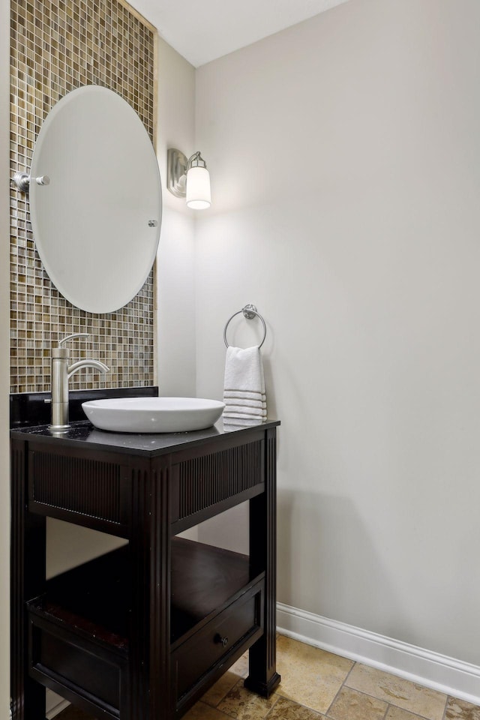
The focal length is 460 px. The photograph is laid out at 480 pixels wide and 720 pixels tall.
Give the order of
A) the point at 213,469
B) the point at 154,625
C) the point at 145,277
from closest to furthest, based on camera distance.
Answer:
the point at 154,625
the point at 213,469
the point at 145,277

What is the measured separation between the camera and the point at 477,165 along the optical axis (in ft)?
4.90

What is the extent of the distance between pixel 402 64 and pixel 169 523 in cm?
168

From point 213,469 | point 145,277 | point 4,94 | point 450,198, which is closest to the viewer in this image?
point 4,94

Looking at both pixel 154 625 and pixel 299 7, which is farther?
pixel 299 7

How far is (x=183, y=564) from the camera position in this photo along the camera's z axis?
1544 millimetres

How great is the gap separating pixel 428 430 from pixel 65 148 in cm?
152

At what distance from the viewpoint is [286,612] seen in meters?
1.86

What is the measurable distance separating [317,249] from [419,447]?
2.71 feet

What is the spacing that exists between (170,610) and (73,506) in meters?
0.37

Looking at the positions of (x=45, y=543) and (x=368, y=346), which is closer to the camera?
(x=45, y=543)

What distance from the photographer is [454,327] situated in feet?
5.05

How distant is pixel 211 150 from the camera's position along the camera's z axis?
82.0 inches

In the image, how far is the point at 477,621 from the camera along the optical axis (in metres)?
1.49

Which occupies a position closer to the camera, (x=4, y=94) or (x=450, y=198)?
(x=4, y=94)

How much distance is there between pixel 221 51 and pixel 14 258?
1.37 metres

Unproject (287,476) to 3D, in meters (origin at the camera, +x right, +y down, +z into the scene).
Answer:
(0.19, 0.47, 1.88)

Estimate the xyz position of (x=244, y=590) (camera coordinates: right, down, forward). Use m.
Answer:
(0.01, 0.70, 1.40)

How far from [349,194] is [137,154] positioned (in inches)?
32.4

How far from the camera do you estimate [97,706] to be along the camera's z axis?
44.8 inches

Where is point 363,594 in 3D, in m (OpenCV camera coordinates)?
(0.45, 0.86, 1.70)

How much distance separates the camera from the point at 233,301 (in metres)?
2.02

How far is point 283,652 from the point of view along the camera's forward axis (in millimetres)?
1748
